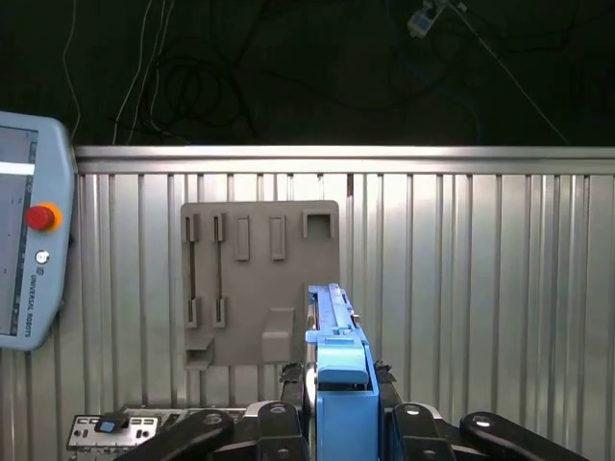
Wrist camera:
* **more remote of the spot at x=489, y=264 and the spot at x=523, y=26:** spot at x=523, y=26
* **camera proximity the spot at x=215, y=397 vs the spot at x=238, y=121:** spot at x=215, y=397
* **camera range to the spot at x=86, y=360 (millimetres):** 512
* **range to the spot at x=106, y=284 (millimetres):** 507
* **the spot at x=531, y=347 camera range (millimetres):** 513
